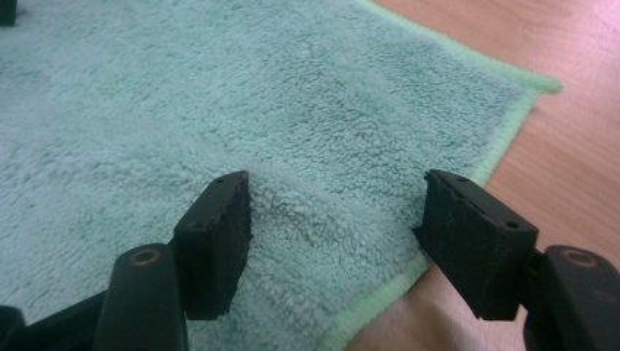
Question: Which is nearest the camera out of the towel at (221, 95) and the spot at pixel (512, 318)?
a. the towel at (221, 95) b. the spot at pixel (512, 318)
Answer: b

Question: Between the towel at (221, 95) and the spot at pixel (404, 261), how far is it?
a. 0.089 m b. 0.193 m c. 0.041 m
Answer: a

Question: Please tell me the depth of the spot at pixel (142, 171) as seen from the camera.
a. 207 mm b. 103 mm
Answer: b

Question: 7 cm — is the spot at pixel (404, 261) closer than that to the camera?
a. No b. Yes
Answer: a

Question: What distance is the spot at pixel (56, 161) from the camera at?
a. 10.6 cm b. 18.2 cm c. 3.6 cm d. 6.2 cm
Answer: a

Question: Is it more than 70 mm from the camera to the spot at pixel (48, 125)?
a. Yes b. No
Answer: a

